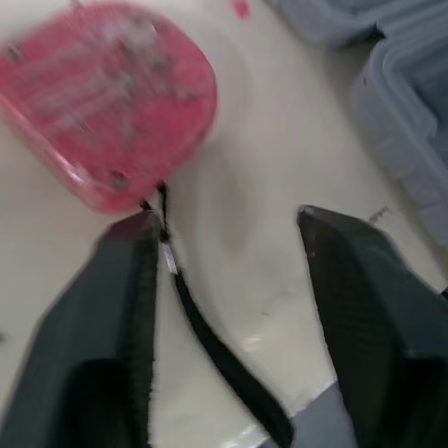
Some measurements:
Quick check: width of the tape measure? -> 54 millimeters
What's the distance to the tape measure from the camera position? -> 118 millimeters
